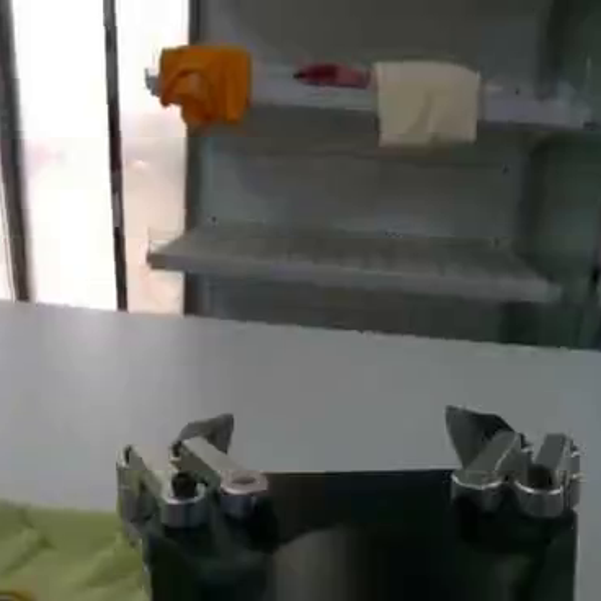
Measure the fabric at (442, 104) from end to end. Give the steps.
Physical size ≈ 19.5 cm
Endpoints: (378, 104), (477, 104)
Size in pixels = 477 - 378 = 99 px
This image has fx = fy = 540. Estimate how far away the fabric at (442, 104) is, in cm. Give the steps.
Distance from the camera = focal length * physical size / size in pixels = 540 * 19.5 / 99 = 106.4 cm
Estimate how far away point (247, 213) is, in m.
1.52
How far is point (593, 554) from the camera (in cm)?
31.7
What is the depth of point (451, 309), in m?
1.53
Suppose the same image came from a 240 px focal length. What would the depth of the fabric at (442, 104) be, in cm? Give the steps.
Distance from the camera = focal length * physical size / size in pixels = 240 * 19.5 / 99 = 47.3 cm
